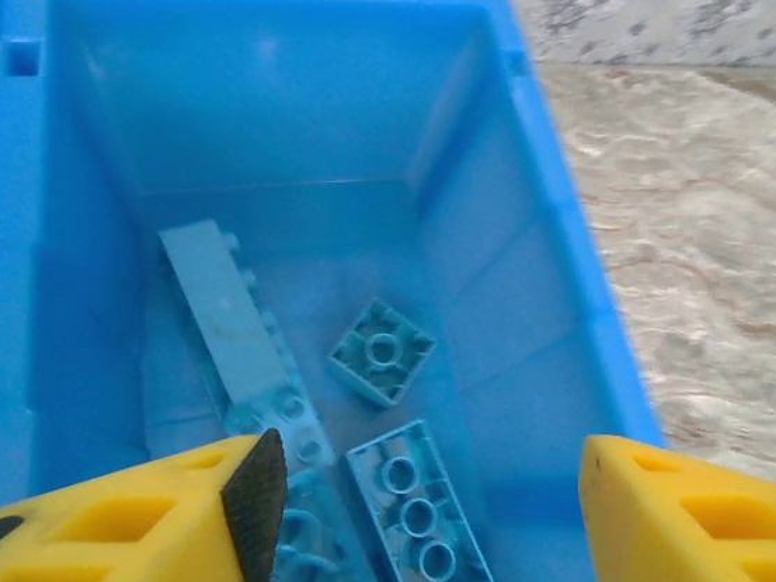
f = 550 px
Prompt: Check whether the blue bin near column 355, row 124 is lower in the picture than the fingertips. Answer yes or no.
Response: no

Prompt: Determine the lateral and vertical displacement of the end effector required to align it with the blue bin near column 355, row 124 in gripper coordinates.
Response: left 3.1 centimeters, then up 2.3 centimeters

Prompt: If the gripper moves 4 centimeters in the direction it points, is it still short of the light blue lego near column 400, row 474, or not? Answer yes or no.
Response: yes

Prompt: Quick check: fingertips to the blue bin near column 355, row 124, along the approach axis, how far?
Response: 16.6 centimeters

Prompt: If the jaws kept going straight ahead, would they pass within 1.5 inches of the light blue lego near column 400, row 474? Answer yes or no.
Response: no

